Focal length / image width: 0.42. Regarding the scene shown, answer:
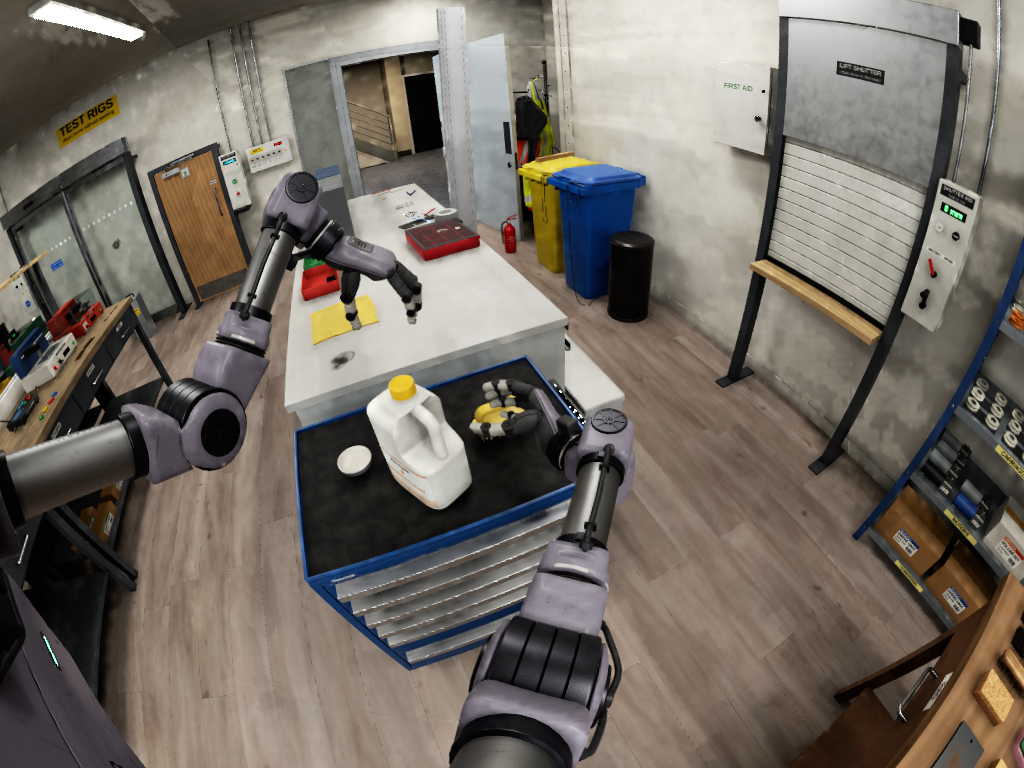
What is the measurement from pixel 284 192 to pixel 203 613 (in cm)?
196.4

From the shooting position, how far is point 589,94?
2.91m

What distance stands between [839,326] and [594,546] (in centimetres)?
210.8

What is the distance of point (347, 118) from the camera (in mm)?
3772

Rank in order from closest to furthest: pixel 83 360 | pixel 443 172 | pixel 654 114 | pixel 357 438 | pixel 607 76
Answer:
pixel 357 438
pixel 83 360
pixel 654 114
pixel 607 76
pixel 443 172

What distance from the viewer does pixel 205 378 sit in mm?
401

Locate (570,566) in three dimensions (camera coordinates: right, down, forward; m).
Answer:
(0.051, 0.159, 0.351)

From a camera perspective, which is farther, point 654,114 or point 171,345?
point 171,345

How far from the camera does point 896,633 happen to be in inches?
41.77

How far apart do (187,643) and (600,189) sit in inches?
134.54

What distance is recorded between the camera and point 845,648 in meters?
1.10

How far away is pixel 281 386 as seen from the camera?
2664 millimetres

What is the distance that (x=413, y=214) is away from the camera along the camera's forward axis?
232.9 cm

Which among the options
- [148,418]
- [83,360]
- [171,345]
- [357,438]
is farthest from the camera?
[171,345]

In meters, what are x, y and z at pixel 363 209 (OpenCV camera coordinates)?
(-0.992, -1.165, 2.600)

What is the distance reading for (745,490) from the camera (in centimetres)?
177.0

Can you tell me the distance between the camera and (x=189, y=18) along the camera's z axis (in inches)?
74.57

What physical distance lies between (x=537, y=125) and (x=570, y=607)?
4168 millimetres

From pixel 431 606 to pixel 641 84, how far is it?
3132mm

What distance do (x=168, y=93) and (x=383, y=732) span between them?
5.48 meters

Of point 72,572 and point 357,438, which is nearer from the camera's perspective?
point 357,438

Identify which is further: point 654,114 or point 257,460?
point 654,114

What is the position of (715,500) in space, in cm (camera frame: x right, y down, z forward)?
(92.2, 52.8, 175.5)
